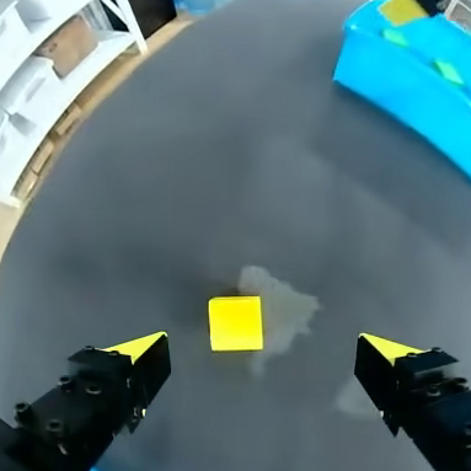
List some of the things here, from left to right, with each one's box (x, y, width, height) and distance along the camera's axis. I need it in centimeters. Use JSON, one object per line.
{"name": "cardboard box", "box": [53, 103, 29, 36], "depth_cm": 92.4}
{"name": "yellow cube", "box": [209, 296, 54, 56], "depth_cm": 14.3}
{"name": "green block", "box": [434, 60, 30, 25], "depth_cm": 17.9}

